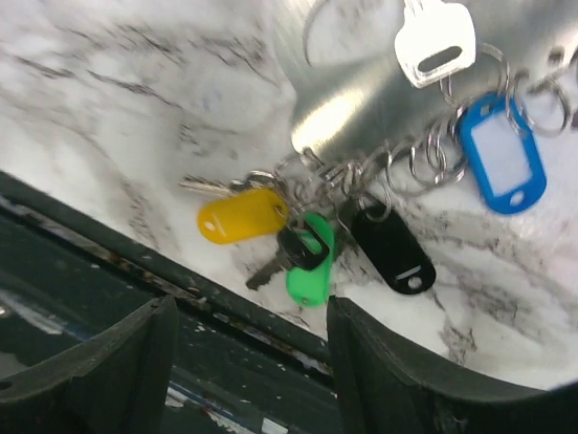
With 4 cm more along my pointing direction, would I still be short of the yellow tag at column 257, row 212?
Yep.
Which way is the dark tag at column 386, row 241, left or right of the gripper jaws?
Right.
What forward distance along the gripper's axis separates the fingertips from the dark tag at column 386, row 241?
~4 cm.
